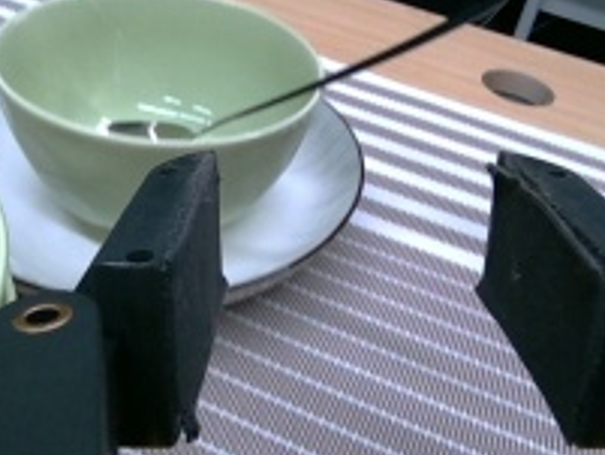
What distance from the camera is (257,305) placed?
0.828ft

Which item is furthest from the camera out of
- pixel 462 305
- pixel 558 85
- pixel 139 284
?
pixel 558 85

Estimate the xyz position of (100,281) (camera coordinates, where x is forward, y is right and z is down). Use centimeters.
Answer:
(7.2, -2.2, 0.6)

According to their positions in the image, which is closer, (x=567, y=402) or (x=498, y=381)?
(x=567, y=402)

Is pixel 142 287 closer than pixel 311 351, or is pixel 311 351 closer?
pixel 142 287

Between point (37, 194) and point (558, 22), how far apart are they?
2.08 metres

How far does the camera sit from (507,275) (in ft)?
0.32

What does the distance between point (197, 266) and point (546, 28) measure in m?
2.21

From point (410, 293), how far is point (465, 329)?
2.6cm

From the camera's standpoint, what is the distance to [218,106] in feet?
0.96

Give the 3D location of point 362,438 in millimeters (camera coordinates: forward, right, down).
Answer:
(217, 20, 68)

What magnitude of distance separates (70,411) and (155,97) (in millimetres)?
256

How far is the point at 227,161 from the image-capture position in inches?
8.25

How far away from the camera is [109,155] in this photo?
0.20 m

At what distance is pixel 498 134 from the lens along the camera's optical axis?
381 mm

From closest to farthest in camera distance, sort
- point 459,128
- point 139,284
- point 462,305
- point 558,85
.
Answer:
point 139,284, point 462,305, point 459,128, point 558,85

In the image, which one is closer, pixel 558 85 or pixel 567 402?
pixel 567 402

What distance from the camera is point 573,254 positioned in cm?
7.9

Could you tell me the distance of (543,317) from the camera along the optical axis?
87mm

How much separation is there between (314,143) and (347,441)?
142mm

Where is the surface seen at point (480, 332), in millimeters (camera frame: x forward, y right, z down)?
(259, 69, 41)

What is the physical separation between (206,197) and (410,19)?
1.459 feet

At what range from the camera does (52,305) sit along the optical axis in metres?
0.07
